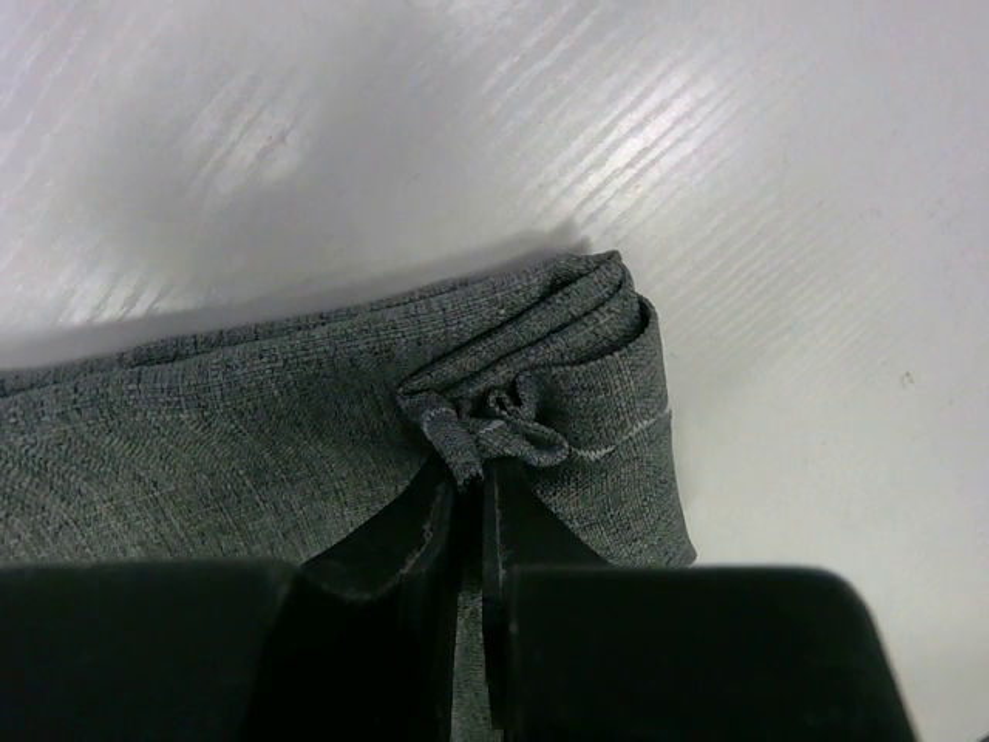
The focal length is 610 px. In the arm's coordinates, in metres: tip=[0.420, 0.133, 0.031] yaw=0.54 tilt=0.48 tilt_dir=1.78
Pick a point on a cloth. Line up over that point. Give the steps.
Cloth: at (249, 441)
Going straight down, the gripper lands at: (476, 454)
Offset right in the picture ≈ -0.051 m
Offset up in the picture ≈ 0.010 m
Picture right, in the arm's axes = (cos(yaw), sin(yaw)) = (cos(0.54), sin(0.54)) = (0.858, 0.514)
Picture up, in the arm's axes = (-sin(yaw), cos(yaw)) = (-0.514, 0.858)
Move = offset right × picture right + offset up × picture up = -0.051 × (0.858, 0.514) + 0.010 × (-0.514, 0.858) = (-0.049, -0.018) m
Goal = tip + move = (0.420, 0.133) + (-0.049, -0.018) = (0.371, 0.115) m
Length of the move = √((-0.049)² + (-0.018)²) = 0.052 m
Lined up to begin with (within 0.02 m)? 0.052 ≥ 0.02, so no
